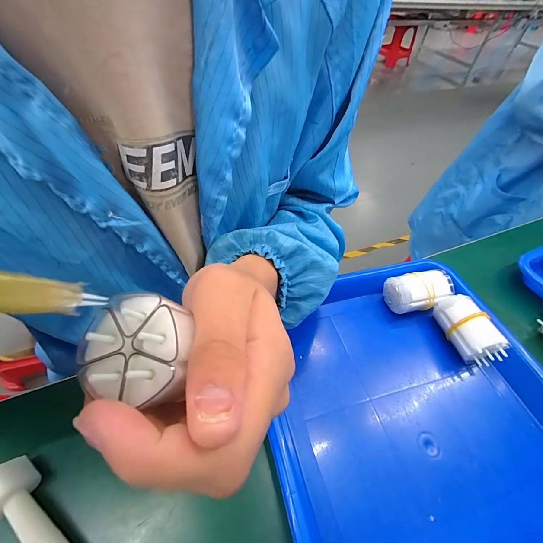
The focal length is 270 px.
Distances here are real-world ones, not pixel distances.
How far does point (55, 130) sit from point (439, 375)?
1.096ft

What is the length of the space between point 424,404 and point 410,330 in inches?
2.90

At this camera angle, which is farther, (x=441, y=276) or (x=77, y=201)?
(x=441, y=276)

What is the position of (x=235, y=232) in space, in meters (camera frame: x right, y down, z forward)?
(-0.027, -0.029, 0.204)

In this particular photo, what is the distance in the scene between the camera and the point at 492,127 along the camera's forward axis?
2.075 feet

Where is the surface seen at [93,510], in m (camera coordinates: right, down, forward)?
(-0.133, 0.179, 0.204)

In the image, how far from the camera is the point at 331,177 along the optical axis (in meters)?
0.28

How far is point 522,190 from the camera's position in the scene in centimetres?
59.2

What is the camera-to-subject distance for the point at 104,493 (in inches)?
8.44

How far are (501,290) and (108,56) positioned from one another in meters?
0.44

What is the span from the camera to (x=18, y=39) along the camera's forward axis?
0.368ft

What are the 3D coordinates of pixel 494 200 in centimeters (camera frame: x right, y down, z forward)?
(53.1, -16.9, 65.2)

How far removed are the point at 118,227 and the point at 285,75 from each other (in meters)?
0.14

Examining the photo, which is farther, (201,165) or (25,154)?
(201,165)

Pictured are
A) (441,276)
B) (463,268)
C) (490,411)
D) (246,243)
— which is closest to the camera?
(246,243)

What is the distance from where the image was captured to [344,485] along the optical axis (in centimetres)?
20.5

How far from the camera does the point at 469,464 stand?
0.21 m

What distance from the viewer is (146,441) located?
77 mm

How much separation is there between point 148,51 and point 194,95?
27mm

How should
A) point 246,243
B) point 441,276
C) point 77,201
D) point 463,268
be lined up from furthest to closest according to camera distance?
point 463,268, point 441,276, point 246,243, point 77,201

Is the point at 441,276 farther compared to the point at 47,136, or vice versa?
the point at 441,276

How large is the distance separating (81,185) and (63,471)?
21.6 centimetres

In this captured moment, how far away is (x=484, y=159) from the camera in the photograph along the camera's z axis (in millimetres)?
659
